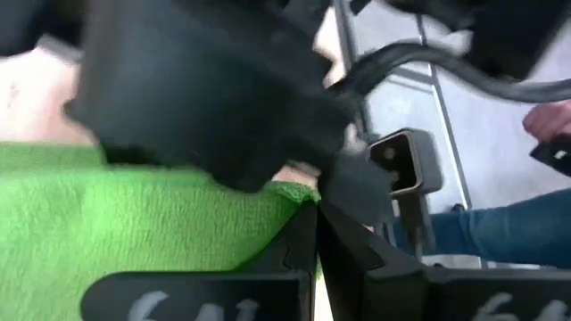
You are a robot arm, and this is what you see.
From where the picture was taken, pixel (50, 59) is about 6 inches away.
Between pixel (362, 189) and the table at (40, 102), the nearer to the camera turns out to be pixel (362, 189).
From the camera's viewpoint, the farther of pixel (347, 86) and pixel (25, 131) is pixel (25, 131).
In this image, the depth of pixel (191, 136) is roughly 3 inches.
